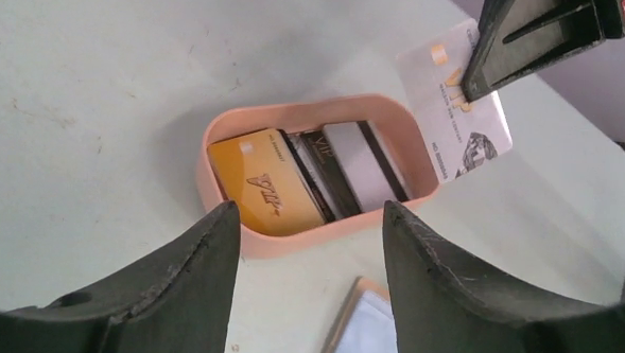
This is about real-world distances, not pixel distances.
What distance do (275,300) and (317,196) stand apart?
0.264 ft

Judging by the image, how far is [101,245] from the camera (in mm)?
278

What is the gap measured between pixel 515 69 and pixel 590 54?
447 millimetres

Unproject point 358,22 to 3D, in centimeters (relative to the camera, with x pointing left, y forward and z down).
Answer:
(-5.0, 49.6, -17.0)

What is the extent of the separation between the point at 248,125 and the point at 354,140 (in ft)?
0.314

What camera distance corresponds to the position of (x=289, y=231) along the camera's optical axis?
31.2 centimetres

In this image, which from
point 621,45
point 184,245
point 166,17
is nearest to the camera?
point 184,245

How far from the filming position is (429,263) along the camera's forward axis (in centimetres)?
9.1

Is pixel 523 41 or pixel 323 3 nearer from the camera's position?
pixel 523 41

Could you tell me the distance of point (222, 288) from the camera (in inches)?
4.64

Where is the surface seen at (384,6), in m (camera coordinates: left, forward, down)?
(-0.086, 0.533, -0.202)

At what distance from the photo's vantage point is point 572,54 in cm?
25.5

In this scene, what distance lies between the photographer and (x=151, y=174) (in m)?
0.313

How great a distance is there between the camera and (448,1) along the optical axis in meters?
0.600

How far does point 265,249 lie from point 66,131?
156 millimetres

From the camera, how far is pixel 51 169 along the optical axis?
0.289m

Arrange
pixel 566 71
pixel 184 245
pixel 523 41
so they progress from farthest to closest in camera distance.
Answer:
pixel 566 71, pixel 523 41, pixel 184 245

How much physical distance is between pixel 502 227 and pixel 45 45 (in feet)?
1.349

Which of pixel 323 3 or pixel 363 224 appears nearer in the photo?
pixel 363 224

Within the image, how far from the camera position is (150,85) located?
0.349 metres

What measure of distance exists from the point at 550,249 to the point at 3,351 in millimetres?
472

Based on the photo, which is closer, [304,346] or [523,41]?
[523,41]

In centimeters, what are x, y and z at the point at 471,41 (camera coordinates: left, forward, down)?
(-9.2, 25.9, -7.8)
